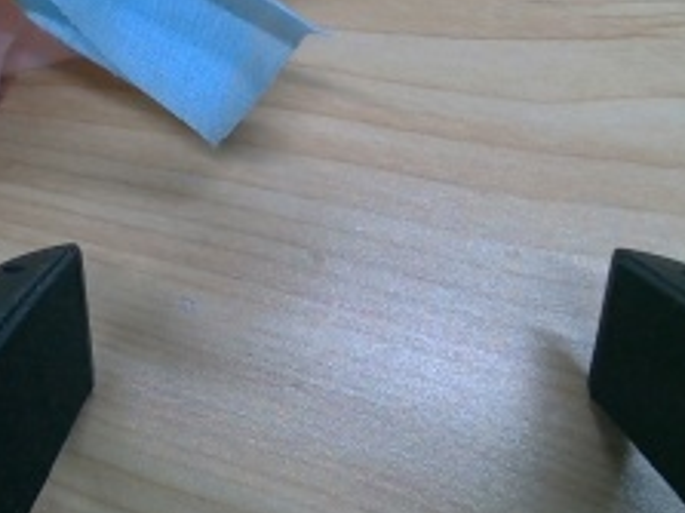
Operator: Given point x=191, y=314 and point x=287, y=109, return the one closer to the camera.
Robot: point x=191, y=314
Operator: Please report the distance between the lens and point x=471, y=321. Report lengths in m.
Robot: 0.108
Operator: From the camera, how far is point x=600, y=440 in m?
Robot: 0.100
